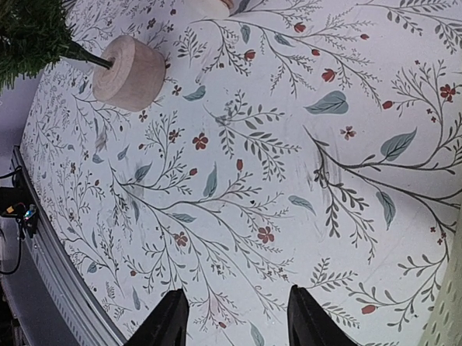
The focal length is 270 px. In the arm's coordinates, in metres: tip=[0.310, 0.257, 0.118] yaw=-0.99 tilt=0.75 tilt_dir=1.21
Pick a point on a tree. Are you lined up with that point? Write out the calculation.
Tree: pixel (26, 32)
Spot straight below the gripper: (306, 251)
Offset right in the image ≈ -0.153 m
Offset up in the image ≈ 0.168 m
Image right, in the arm's axes = (cos(yaw), sin(yaw)) = (cos(-0.99), sin(-0.99)) = (0.549, -0.836)
Image up, in the arm's axes = (-sin(yaw), cos(yaw)) = (0.836, 0.549)
Move = offset right · image right + offset up · image up = -0.153 · (0.549, -0.836) + 0.168 · (0.836, 0.549) = (0.056, 0.220) m
Goal = tip + move = (0.310, 0.257) + (0.056, 0.220) = (0.366, 0.477) m
Distance to move = √(0.056² + 0.220²) = 0.227 m
Lined up (within 0.02 m)? 0.227 ≥ 0.02, so no
